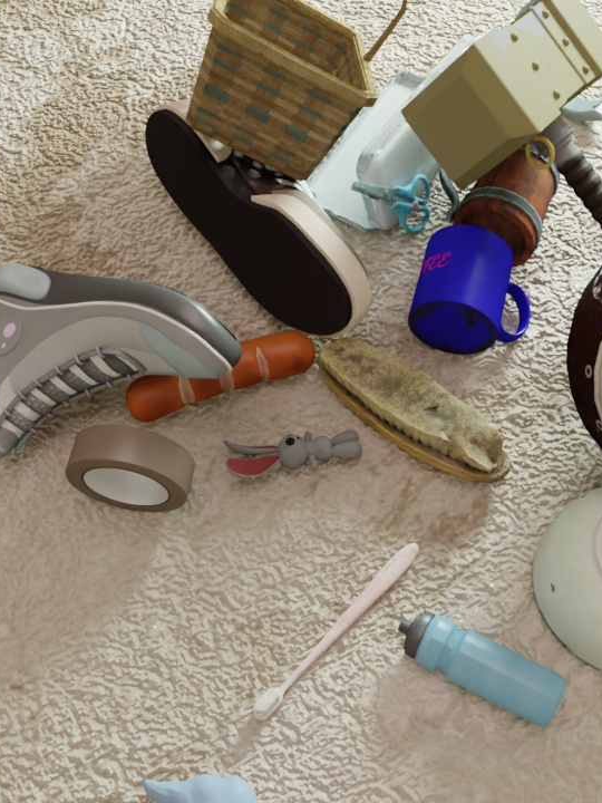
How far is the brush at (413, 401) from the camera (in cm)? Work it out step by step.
Edge pixels: (321, 346), (503, 477)
Actual size across the line of sight ≈ 18.9 cm
Size in the image = √((503 − 321)² + (477 − 346)²) = 224 px
Focal length ≈ 1020 px
Depth = focal length × actual size ÷ size in the image = 1020 × 18.9 ÷ 224 = 86.1 cm
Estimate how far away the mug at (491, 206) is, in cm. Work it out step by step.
Edge pixels: (547, 139), (486, 229)
Actual size across the line of sight ≈ 10.3 cm
Size in the image = √((547 − 486)² + (229 − 139)²) = 109 px
Depth = focal length × actual size ÷ size in the image = 1020 × 10.3 ÷ 109 = 96.4 cm
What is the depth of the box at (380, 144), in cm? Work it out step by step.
Edge pixels: (476, 38), (329, 215)
Actual size across the line of sight ≈ 22.0 cm
Size in the image = √((476 − 329)² + (215 − 38)²) = 230 px
Depth = focal length × actual size ÷ size in the image = 1020 × 22.0 ÷ 230 = 97.6 cm
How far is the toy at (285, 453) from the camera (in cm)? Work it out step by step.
Edge pixels: (226, 461), (361, 446)
Actual size across the line of sight ≈ 11.3 cm
Size in the image = √((361 − 226)² + (461 − 446)²) = 136 px
Depth = focal length × actual size ÷ size in the image = 1020 × 11.3 ÷ 136 = 84.8 cm
